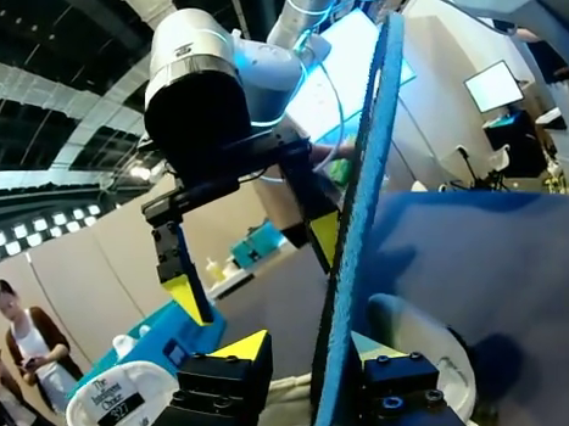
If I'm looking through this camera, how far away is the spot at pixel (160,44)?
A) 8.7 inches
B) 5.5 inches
A
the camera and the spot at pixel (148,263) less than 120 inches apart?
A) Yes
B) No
A
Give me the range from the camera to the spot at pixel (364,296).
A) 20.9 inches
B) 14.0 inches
B
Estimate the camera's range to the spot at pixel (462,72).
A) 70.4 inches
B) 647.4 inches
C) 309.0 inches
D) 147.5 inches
A
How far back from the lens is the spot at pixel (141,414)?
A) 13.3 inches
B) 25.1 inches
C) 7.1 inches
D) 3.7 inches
D
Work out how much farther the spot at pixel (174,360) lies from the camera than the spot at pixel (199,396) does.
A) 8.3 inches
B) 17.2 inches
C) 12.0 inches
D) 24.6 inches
C
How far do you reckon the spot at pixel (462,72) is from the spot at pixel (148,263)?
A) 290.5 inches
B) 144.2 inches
B
